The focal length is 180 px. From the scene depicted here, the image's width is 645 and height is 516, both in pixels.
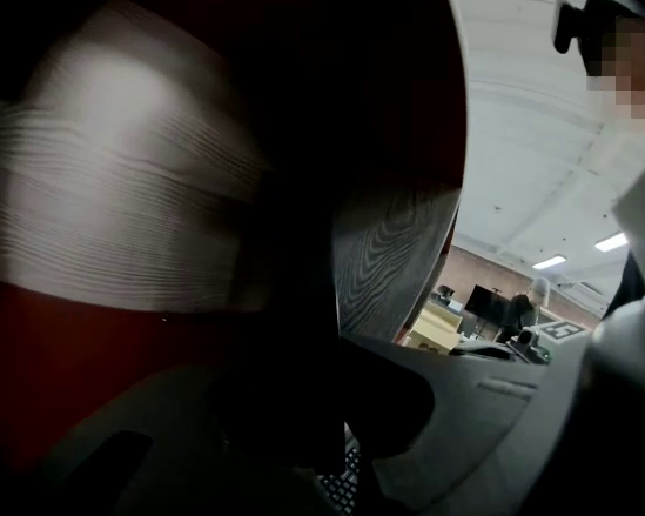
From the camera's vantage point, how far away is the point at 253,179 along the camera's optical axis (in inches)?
5.14

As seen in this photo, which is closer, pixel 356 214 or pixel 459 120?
pixel 459 120

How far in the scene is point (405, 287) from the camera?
0.445 feet

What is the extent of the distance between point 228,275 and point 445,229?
189mm

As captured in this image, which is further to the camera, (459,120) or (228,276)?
(228,276)

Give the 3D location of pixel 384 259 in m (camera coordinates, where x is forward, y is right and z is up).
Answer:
(0.149, 0.054, -0.001)

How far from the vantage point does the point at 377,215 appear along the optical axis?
0.158 m

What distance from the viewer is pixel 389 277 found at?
0.145m

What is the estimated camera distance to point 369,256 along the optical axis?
0.158 meters

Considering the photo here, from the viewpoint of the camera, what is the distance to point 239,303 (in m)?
0.171

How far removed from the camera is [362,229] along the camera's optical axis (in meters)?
0.166

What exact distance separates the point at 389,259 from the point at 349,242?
43mm

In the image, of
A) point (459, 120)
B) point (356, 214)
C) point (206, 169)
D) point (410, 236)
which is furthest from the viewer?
point (356, 214)

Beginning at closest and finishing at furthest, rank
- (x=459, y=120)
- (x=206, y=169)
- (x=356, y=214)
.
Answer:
(x=459, y=120) → (x=206, y=169) → (x=356, y=214)

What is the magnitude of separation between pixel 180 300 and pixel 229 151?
4.97 inches

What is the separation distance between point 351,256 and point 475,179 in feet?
9.519

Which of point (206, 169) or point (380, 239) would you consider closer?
point (206, 169)

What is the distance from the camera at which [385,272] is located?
0.483 ft

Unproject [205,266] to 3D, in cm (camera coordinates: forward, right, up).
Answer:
(13.1, -9.7, -0.8)

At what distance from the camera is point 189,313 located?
0.439ft

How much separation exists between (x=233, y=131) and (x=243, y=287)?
0.139 meters

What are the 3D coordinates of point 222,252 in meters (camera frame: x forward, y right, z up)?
(0.137, -0.084, 0.004)

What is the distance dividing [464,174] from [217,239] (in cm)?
19.5
